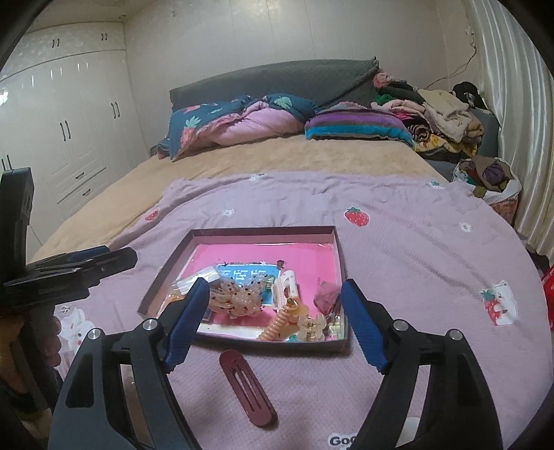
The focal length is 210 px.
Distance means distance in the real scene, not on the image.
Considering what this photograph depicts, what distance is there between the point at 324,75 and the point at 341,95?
0.24m

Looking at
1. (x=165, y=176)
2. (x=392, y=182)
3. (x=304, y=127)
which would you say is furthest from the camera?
(x=304, y=127)

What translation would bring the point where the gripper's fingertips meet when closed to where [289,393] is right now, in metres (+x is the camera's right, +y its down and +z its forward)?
(0.015, 0.156, 0.061)

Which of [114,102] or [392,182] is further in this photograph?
[114,102]

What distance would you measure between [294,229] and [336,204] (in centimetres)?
15.9

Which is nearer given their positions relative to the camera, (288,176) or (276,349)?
(276,349)

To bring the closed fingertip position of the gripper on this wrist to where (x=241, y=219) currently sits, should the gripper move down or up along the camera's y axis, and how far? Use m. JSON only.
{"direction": "up", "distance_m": 0.055}

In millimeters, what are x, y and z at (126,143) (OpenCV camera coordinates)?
(-1896, -1069, 2070)

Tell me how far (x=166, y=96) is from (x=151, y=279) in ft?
8.51

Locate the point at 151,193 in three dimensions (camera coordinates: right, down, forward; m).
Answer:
(-0.545, -0.150, 0.817)

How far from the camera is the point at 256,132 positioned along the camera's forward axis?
1.21m

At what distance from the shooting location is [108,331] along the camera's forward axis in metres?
0.27

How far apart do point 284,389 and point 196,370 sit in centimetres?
11.8

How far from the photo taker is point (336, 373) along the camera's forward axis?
0.20m

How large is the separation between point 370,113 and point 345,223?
93.6cm

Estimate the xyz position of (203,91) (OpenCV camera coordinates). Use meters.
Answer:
(-0.748, -1.426, 1.806)

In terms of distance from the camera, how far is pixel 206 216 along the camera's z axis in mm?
532

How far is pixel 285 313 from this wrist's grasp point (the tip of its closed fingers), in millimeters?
140

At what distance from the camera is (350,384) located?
18.6 cm

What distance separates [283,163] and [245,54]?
1787 millimetres

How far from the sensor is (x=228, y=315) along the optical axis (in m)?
0.29

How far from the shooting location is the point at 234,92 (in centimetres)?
177.4

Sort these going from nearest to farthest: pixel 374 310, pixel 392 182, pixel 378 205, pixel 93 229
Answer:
pixel 374 310
pixel 378 205
pixel 392 182
pixel 93 229

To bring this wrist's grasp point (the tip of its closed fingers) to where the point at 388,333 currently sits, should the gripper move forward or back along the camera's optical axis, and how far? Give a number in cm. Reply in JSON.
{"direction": "back", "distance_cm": 5.6}

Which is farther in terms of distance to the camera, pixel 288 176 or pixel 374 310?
pixel 288 176

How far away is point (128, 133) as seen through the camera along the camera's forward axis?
2077mm

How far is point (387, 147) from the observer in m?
0.88
